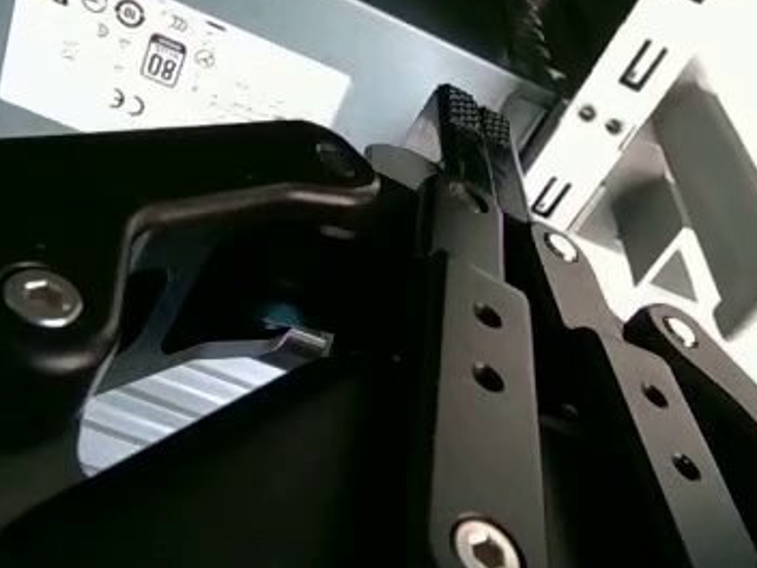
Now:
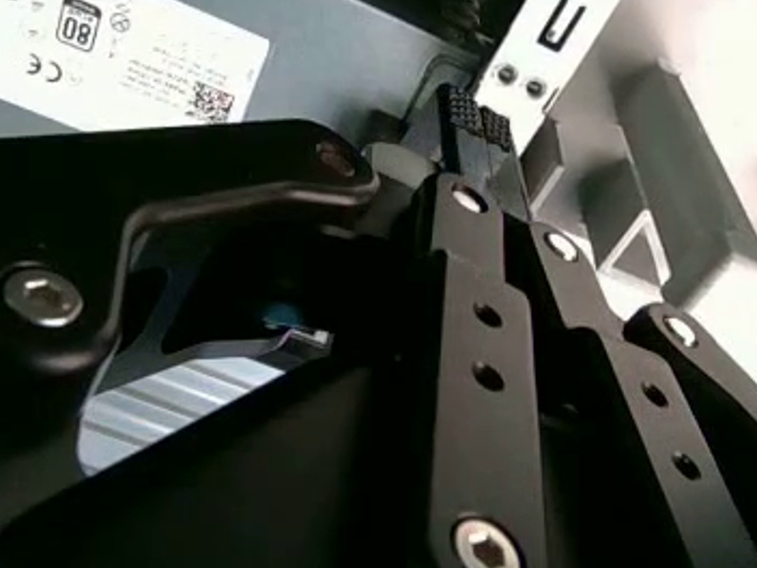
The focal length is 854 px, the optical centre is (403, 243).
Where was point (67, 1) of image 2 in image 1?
[154, 38]
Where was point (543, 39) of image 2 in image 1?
[624, 80]
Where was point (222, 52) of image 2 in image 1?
[303, 88]
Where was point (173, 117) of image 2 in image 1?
hidden
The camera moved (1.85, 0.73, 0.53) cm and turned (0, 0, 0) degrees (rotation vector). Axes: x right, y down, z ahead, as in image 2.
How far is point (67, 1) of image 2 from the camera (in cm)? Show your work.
Same point in image 1: (154, 38)
Lens distortion: small
With the camera's turn undone = (154, 38) rotated by (0, 0, 0) degrees = (154, 38)
Parallax in x = 154 - 67 = 87 px
Pixels from centre = 154 - 403 = -249 px
Depth = (focal length × move right - pixels from centre × move ahead) / parallax = (854 × 1.85 - (-249) × 0.53) / 87 = (1579.9 - (-131.97)) / 87 = 1711.87 / 87 = 19.7 cm
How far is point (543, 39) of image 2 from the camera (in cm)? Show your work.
Same point in image 1: (624, 80)
Lens distortion: small
With the camera's turn undone = (624, 80) rotated by (0, 0, 0) degrees = (624, 80)
Parallax in x = 624 - 543 = 81 px
Pixels from centre = 624 - 403 = 221 px
Depth = (focal length × move right - pixels from centre × move ahead) / parallax = (854 × 1.85 - 221 × 0.53) / 81 = (1579.9 - 117.13) / 81 = 1462.77 / 81 = 18.1 cm
